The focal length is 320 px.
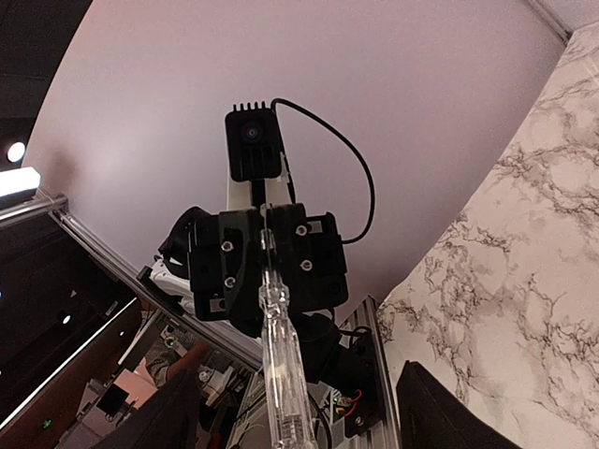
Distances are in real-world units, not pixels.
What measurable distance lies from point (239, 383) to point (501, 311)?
44.64 inches

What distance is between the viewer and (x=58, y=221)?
67.1 centimetres

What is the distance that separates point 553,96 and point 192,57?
2.204 feet

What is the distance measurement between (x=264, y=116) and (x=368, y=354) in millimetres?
409

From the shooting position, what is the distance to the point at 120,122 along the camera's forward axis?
24.32 inches

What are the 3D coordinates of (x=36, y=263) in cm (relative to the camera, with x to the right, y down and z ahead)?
(-297.8, 47.5, 290.5)

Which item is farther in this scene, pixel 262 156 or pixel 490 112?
pixel 490 112

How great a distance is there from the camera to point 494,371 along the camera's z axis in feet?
0.80

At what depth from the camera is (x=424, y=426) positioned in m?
0.07

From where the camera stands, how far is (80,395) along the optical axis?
10.493 ft

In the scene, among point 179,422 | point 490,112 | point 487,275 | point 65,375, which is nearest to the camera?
point 179,422

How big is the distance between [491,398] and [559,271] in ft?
0.46

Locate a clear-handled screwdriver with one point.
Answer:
(284, 374)

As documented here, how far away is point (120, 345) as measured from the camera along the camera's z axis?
438.0 cm

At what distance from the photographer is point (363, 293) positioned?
2.123ft

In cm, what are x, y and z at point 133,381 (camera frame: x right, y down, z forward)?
(-194.3, 193.7, 328.3)

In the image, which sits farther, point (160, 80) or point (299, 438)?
point (160, 80)

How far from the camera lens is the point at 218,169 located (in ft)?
2.03
